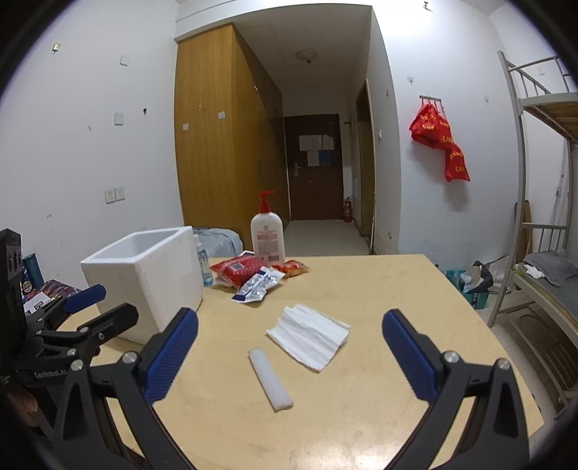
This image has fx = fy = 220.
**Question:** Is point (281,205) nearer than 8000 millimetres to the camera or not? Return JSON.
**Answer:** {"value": true}

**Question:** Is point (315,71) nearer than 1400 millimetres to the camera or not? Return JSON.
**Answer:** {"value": false}

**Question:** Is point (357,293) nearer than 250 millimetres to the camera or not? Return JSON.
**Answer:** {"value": false}

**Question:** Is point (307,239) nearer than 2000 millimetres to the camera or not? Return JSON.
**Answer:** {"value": false}

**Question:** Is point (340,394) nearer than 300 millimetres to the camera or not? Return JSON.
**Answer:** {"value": true}

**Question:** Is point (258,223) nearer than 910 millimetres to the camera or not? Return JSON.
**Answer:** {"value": true}

